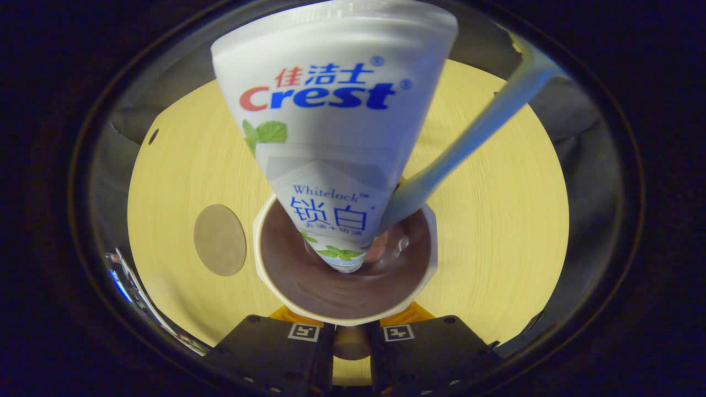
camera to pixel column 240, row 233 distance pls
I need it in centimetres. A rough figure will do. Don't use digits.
Seventeen centimetres.
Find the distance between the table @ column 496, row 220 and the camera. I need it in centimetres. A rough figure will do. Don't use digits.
Sixteen centimetres.
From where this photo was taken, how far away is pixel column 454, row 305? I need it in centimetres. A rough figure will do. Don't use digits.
Fifteen centimetres.
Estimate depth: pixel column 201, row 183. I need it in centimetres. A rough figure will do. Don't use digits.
Seventeen centimetres.
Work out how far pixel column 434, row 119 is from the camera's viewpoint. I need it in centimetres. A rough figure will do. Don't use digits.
Seventeen centimetres.
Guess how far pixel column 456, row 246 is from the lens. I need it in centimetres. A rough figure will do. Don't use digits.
Sixteen centimetres.
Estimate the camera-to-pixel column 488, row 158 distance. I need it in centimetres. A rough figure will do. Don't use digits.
Seventeen centimetres.
